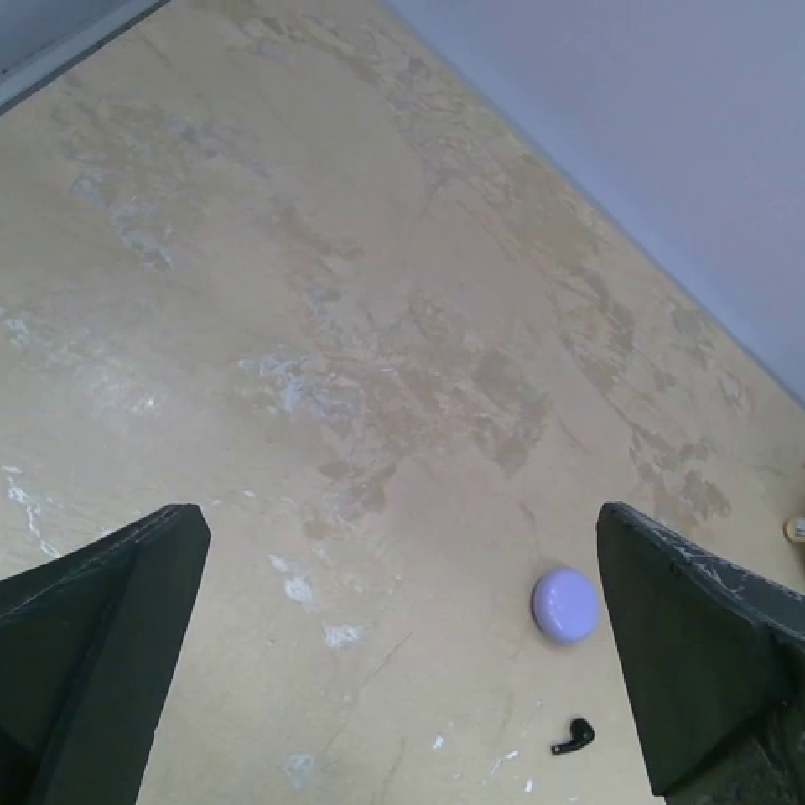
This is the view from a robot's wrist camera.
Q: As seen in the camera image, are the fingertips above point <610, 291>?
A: no
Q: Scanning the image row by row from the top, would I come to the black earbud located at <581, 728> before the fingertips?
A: no
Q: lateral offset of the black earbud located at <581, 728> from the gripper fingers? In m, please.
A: 0.107 m to the right
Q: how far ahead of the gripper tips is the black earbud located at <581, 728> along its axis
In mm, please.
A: 50 mm
